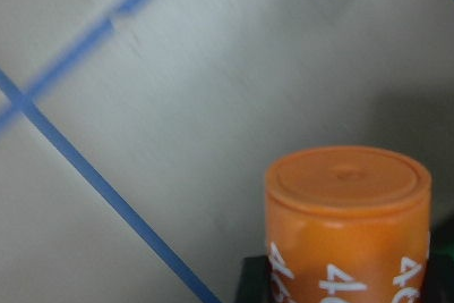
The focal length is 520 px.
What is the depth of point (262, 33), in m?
0.30
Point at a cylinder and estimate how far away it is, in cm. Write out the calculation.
Location: (348, 254)
Opposite edges: (267, 257), (428, 257)
Size in the image = 428 − 267 = 161 px
Physical size ≈ 4.3 cm
Depth = focal length × physical size ÷ size in the image = 520 × 4.3 ÷ 161 = 13.9 cm
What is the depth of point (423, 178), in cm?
14.4
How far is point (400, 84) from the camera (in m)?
0.30
